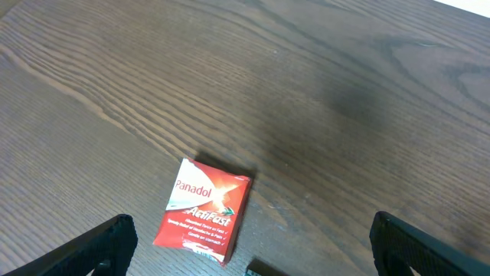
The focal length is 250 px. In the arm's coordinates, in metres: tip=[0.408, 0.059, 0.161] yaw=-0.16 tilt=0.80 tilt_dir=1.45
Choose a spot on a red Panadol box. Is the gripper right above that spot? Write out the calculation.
Red Panadol box: pixel (200, 225)
Going straight down, the gripper lands at: (253, 227)
Error right in the picture: about -0.048 m
Error up in the picture: about 0.001 m
Picture right, in the arm's axes = (cos(yaw), sin(yaw)) = (cos(-0.16), sin(-0.16)) = (0.987, -0.159)
Picture up, in the arm's axes = (-sin(yaw), cos(yaw)) = (0.159, 0.987)
Move = error right * picture right + error up * picture up = -0.048 * (0.987, -0.159) + 0.001 * (0.159, 0.987) = (-0.047, 0.009) m
Target = tip + move = (0.408, 0.059) + (-0.047, 0.009) = (0.361, 0.068) m
Length of the move = sqrt((-0.047)^2 + 0.009^2) = 0.048 m
Lined up (within 0.02 m)? 0.048 >= 0.02, so no
